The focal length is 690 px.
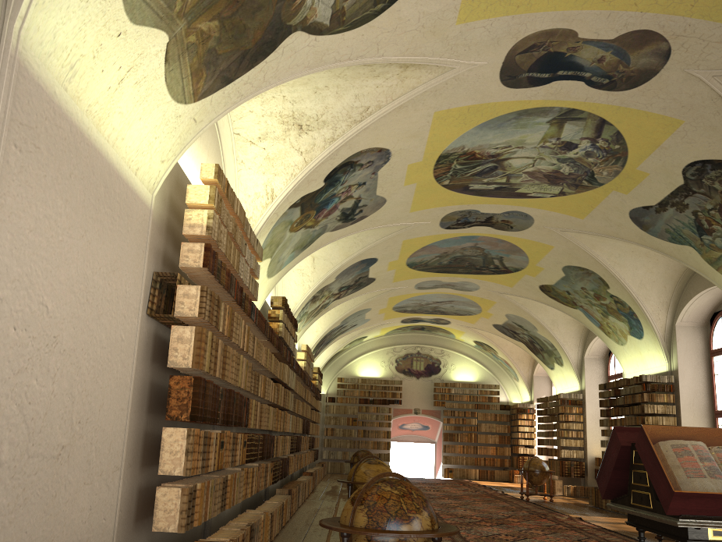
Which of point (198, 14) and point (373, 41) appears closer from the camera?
point (198, 14)

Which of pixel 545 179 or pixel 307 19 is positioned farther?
pixel 545 179

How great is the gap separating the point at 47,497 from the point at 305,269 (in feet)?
46.6

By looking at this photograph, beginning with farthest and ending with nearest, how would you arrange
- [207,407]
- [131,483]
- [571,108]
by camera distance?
[571,108] → [207,407] → [131,483]

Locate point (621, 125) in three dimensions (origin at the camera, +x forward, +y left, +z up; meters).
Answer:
(12.47, -4.65, 2.59)

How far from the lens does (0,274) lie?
433 centimetres

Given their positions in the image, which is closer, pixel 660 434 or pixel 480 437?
pixel 660 434

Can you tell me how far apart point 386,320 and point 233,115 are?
22.6 metres

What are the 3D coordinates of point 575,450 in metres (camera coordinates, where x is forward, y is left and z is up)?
(27.40, -8.49, -7.09)

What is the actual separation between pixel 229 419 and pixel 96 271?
3973mm

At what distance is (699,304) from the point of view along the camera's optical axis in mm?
18901

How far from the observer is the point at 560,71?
1095cm

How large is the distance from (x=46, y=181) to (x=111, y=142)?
1322mm

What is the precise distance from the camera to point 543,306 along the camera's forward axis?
85.5ft

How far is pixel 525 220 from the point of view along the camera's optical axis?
18.0 metres

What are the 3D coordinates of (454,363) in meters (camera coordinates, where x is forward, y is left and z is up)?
(37.03, -4.98, -4.92)

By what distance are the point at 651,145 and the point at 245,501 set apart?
11.1 meters

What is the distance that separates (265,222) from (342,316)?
15.1 meters

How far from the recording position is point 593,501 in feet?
71.1

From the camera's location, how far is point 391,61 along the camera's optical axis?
9.76m

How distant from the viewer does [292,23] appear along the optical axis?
7686 millimetres

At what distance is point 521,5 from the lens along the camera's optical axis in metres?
9.20

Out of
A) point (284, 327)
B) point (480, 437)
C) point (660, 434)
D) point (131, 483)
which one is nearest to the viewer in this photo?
point (660, 434)
